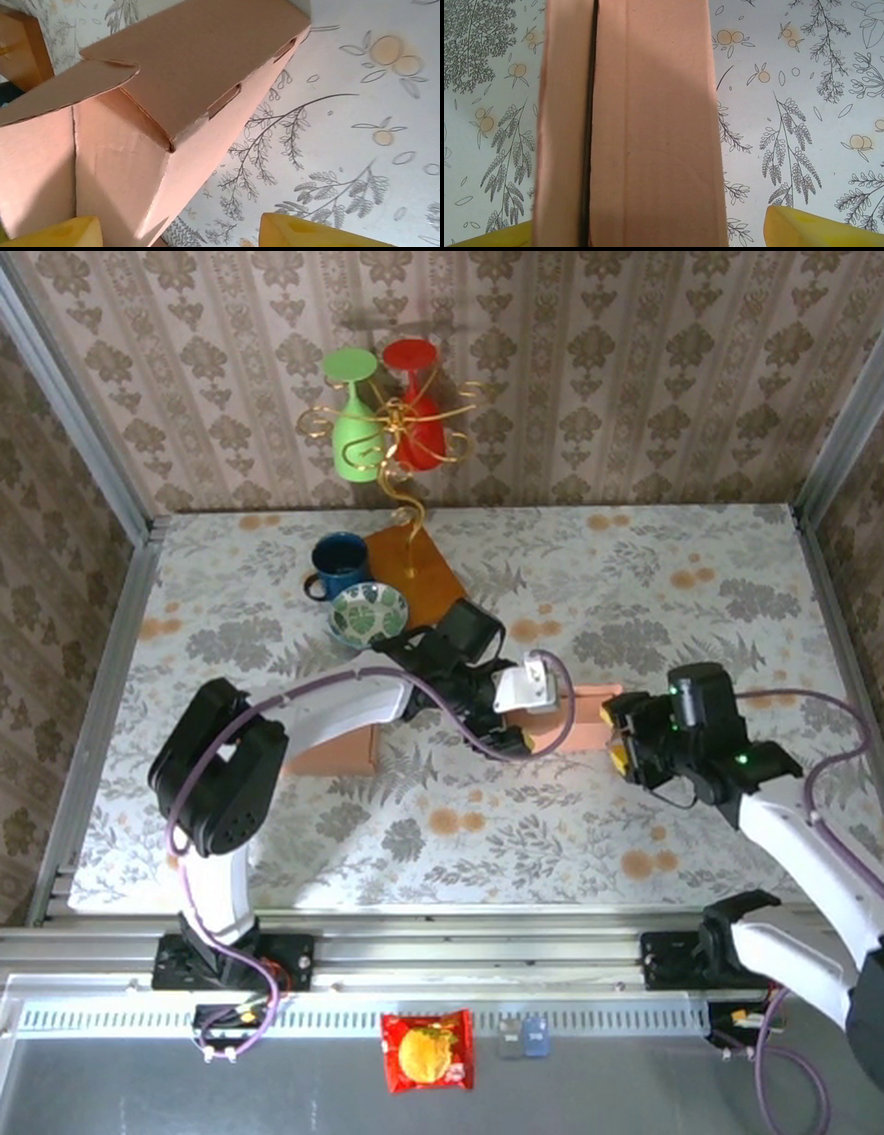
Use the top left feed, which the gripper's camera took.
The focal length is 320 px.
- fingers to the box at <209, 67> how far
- About 5.3 cm
